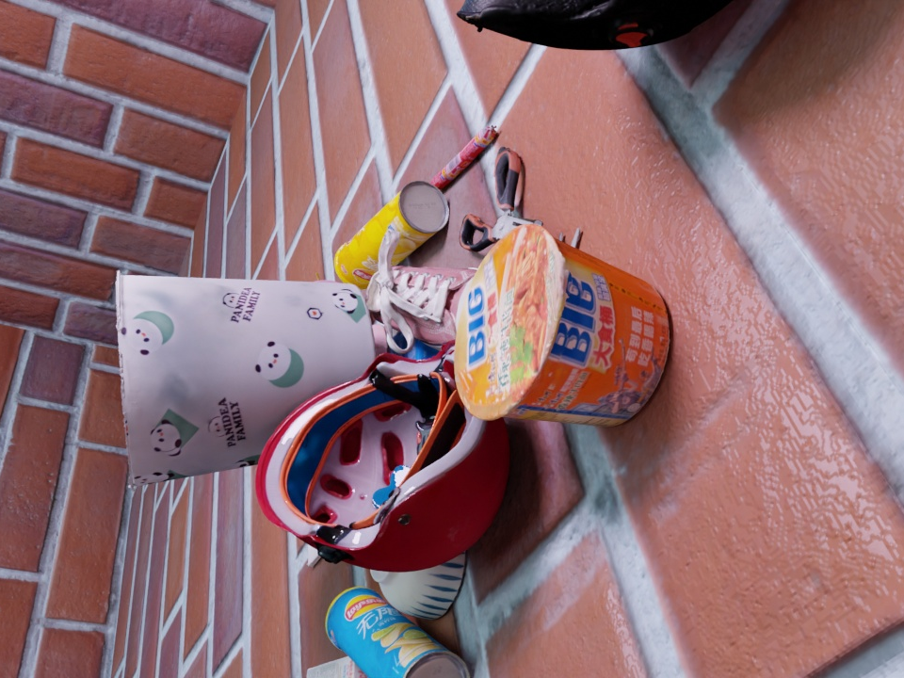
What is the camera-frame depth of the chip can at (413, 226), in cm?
113.3
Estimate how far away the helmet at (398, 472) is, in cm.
79.9
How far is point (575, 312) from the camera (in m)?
0.607
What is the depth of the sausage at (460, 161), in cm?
103.7
